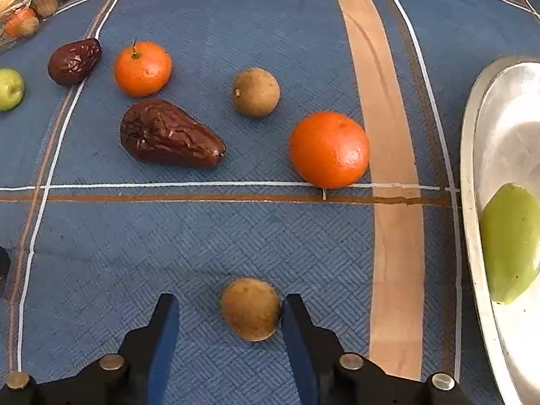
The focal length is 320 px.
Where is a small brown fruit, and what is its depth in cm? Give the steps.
Location: (250, 309)
Endpoints: (245, 341), (252, 277)
Span in the image = √((252 − 245)² + (341 − 277)²) = 64 px
Actual span ≈ 2.6 cm
Depth = focal length × actual span / span in the image = 320 × 2.6 / 64 = 13.0 cm
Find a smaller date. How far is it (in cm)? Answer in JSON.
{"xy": [74, 61], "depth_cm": 19.1}
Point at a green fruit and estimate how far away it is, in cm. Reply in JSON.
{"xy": [3, 89], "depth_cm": 20.1}
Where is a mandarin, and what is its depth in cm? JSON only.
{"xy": [142, 68], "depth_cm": 16.6}
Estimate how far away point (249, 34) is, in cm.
18.1
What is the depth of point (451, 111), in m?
0.139
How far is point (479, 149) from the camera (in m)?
0.115
